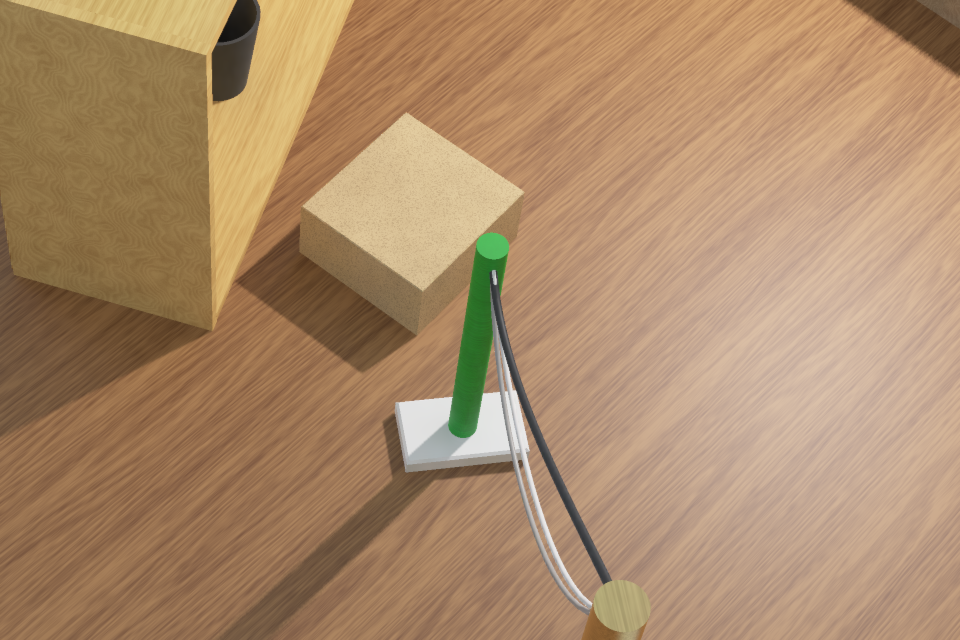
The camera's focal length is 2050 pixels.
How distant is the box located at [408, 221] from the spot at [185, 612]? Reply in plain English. It's about 0.34 m.
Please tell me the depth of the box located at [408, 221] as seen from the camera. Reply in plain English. The box located at [408, 221] sits about 1.53 m away.
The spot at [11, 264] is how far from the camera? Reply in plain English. That's 1.54 m.
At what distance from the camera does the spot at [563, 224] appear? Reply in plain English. I'd estimate 1.62 m.
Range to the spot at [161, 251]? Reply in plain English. The depth is 1.47 m.
